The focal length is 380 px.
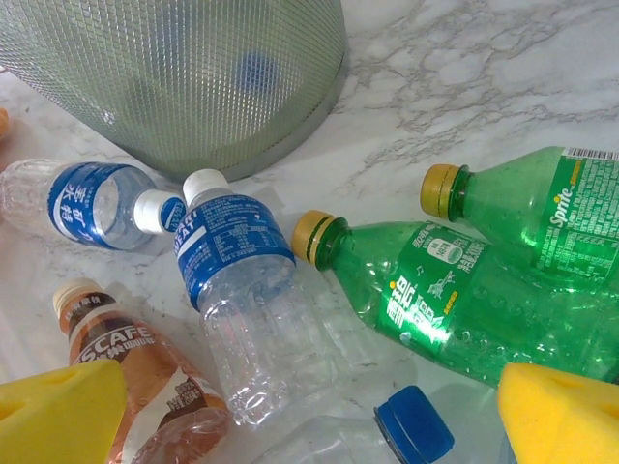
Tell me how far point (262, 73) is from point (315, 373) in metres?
0.173

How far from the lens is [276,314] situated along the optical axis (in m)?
0.181

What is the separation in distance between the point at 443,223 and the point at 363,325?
0.078 metres

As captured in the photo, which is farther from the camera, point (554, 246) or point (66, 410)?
point (554, 246)

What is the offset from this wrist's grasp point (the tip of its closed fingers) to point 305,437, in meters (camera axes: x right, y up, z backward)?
(-0.003, -0.073, -0.111)

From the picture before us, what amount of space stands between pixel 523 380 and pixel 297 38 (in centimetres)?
21.9

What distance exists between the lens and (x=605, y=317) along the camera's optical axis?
14.0 centimetres

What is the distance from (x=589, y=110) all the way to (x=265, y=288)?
22.2 centimetres

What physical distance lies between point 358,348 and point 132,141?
202 millimetres

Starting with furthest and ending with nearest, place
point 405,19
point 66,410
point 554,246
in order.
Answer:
point 405,19 > point 554,246 > point 66,410

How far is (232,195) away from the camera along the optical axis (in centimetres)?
22.2

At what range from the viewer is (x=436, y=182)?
207 mm

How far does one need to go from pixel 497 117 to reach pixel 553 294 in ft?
0.470

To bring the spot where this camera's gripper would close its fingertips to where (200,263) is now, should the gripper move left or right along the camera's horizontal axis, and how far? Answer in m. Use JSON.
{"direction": "left", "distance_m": 0.057}

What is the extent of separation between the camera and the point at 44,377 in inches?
3.17

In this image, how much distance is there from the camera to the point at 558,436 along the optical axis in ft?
0.238

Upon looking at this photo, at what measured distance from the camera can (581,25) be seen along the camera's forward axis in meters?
0.255

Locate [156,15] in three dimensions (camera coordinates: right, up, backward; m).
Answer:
(-0.071, 0.102, -0.176)

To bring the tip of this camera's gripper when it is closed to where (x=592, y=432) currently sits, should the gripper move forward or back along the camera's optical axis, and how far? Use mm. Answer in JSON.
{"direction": "back", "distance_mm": 29}

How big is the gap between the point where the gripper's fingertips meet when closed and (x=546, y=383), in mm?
51

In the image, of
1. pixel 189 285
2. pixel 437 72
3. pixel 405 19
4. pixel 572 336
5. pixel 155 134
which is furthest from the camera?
pixel 405 19

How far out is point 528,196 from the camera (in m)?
0.169

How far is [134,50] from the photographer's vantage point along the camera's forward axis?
187 millimetres

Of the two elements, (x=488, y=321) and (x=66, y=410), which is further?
(x=488, y=321)

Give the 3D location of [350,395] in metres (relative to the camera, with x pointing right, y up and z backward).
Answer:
(0.023, -0.088, -0.208)

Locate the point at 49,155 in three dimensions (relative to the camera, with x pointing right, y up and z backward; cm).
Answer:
(-27.2, 8.4, -39.6)

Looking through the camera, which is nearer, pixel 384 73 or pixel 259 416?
pixel 259 416
